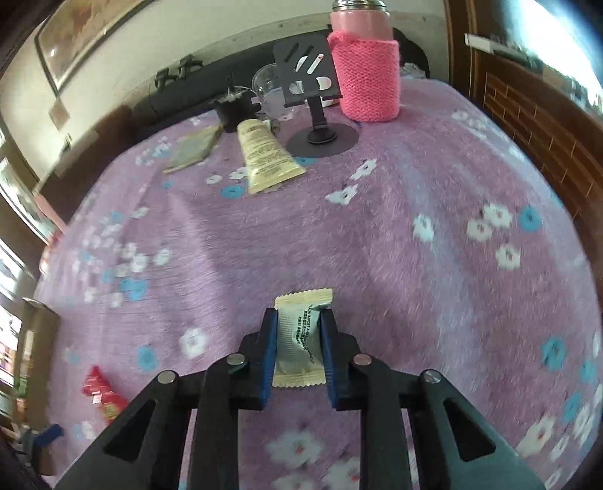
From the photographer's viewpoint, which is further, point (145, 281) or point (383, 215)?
point (145, 281)

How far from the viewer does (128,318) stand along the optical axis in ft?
0.56

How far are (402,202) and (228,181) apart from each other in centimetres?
18.0

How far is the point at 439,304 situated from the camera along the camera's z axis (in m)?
0.11

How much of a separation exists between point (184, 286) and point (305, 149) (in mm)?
185

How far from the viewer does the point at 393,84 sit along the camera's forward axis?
0.21m

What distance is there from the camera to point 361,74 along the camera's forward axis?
190mm

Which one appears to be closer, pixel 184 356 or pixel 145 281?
pixel 184 356

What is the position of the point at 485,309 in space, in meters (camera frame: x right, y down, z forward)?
(0.109, 0.032, 0.101)

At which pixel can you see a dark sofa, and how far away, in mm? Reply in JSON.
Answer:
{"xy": [181, 98], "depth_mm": 1007}

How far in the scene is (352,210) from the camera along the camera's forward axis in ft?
0.54

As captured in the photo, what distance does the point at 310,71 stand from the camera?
188 mm

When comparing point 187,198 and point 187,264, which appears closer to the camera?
point 187,264

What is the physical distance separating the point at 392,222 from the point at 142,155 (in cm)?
56.1

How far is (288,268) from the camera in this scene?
156 millimetres

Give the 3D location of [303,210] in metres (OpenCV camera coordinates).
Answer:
(0.004, -0.035, 0.181)

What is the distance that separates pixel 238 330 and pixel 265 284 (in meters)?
0.04

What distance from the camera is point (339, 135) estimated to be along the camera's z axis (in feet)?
0.79

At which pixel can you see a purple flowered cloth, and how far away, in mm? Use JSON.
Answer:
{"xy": [377, 234], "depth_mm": 145}

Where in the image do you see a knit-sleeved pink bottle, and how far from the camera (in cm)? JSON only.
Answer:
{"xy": [368, 75], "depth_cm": 19.1}
